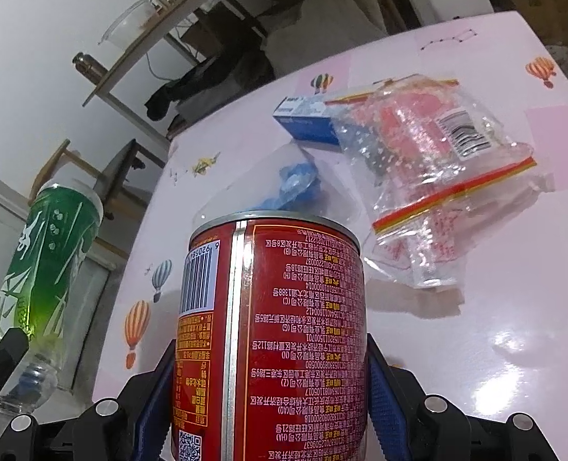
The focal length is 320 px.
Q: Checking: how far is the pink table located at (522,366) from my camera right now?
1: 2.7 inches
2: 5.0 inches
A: 2: 5.0 inches
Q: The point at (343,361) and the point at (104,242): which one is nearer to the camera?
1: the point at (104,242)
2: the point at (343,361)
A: 2: the point at (343,361)
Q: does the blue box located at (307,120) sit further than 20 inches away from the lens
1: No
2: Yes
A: 1: No
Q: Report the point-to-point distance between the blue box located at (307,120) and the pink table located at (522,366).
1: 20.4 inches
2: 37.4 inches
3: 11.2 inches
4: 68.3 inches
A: 3: 11.2 inches
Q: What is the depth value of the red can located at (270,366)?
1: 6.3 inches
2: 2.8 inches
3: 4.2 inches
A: 2: 2.8 inches
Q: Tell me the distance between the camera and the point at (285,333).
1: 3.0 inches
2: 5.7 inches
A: 1: 3.0 inches
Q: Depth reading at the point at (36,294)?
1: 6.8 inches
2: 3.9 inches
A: 1: 6.8 inches
